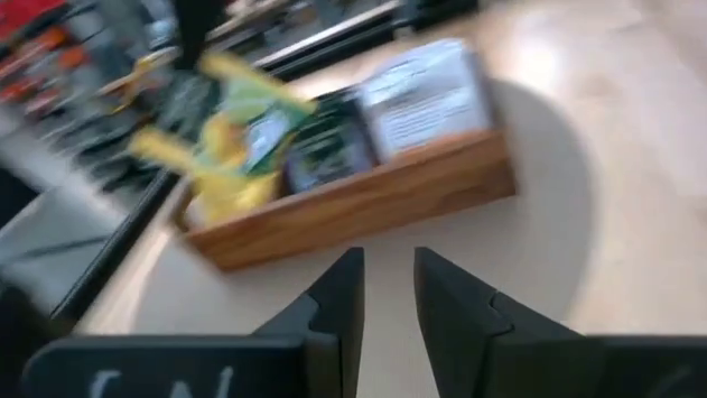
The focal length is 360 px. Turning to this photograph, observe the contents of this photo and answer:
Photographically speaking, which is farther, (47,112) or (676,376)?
(47,112)

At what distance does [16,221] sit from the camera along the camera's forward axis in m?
3.451

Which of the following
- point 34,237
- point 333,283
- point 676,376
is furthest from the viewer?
point 34,237

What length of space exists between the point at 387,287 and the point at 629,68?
0.760 ft

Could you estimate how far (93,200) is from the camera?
10.766ft

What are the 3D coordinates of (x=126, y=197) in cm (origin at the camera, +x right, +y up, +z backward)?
(-187.2, 0.9, -298.6)

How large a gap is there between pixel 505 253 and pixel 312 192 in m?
0.121

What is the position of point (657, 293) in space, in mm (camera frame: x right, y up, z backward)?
(130, -40, -152)

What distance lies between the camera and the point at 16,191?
3461 mm

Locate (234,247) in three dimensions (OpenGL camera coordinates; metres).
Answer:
(-0.088, -0.036, -0.268)

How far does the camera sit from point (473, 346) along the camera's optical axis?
0.064 m

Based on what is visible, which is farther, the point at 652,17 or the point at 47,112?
the point at 47,112

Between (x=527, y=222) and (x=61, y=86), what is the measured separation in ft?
9.414

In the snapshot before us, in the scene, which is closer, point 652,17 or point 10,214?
point 652,17

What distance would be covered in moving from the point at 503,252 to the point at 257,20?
5.999ft

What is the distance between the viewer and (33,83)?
2324 millimetres

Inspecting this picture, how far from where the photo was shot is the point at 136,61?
7.079 feet

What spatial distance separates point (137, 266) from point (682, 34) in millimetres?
508

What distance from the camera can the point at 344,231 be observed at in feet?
0.821

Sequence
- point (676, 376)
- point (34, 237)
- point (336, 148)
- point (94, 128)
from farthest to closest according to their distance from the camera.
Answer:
1. point (34, 237)
2. point (94, 128)
3. point (336, 148)
4. point (676, 376)

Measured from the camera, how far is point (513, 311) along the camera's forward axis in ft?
0.214

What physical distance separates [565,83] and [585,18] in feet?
0.337

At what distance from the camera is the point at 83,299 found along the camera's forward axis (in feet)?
1.177
